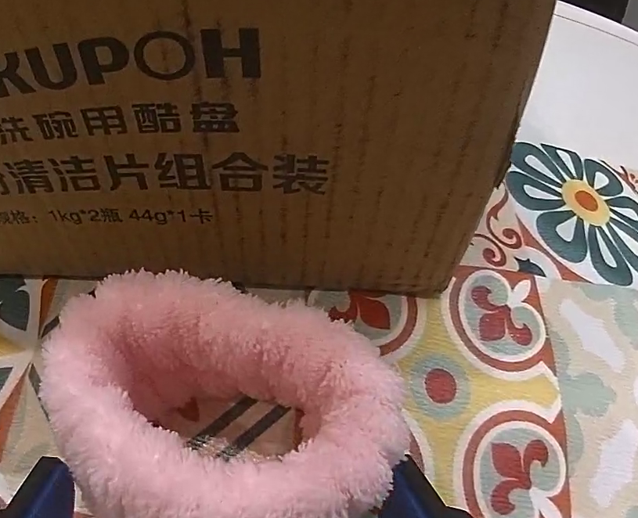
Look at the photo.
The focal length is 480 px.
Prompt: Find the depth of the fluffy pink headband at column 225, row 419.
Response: Maybe 13.3cm.

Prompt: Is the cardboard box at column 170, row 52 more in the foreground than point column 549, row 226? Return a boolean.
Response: true

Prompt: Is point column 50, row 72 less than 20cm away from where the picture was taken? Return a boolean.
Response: true

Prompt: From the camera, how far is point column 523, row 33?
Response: 8.6cm or so.

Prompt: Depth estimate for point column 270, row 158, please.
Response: Estimated at 11.6cm.

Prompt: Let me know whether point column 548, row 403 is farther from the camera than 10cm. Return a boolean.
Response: true

